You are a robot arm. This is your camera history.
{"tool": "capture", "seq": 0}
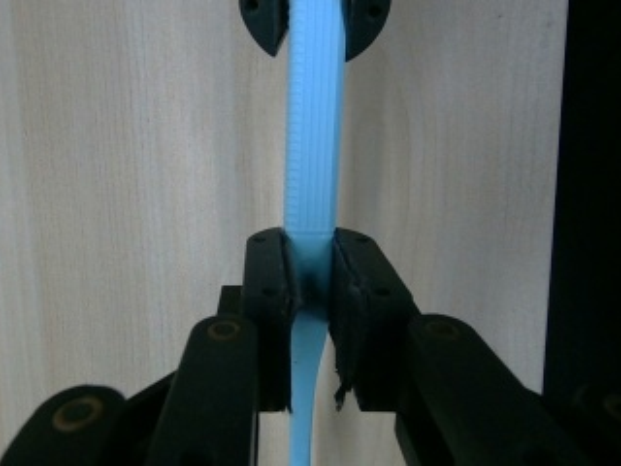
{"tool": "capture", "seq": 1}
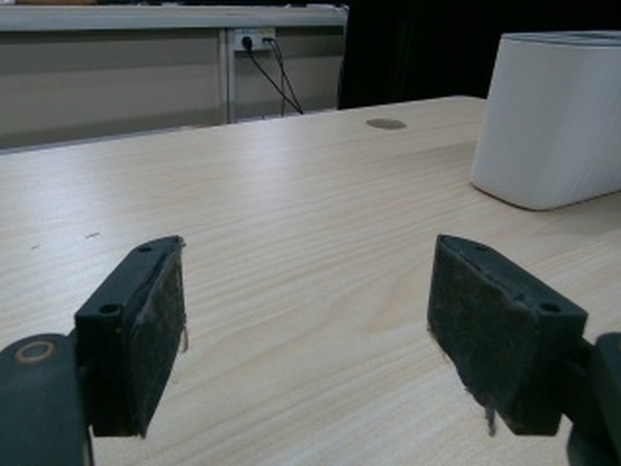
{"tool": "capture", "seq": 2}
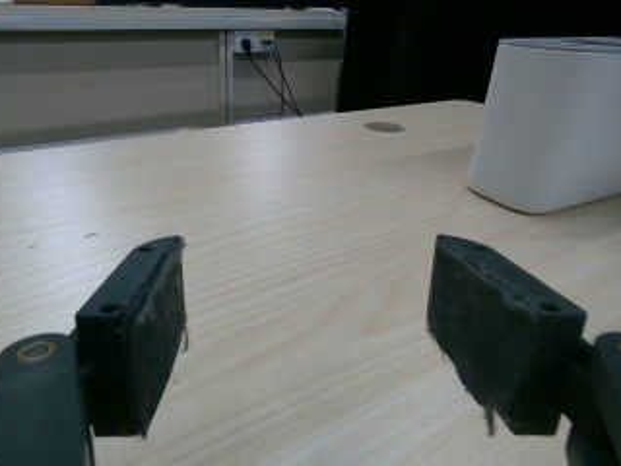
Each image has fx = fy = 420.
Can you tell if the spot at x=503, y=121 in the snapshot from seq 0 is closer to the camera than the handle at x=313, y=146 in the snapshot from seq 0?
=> no
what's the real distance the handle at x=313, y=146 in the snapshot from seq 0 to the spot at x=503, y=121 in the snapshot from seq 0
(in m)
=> My estimate is 0.093m.
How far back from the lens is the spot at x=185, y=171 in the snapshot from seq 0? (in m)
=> About 0.152m.
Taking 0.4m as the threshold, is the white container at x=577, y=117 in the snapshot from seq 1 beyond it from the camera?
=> no
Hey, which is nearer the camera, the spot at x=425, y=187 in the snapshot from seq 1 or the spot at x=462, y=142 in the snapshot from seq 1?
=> The spot at x=425, y=187 in the snapshot from seq 1 is nearer the lens.
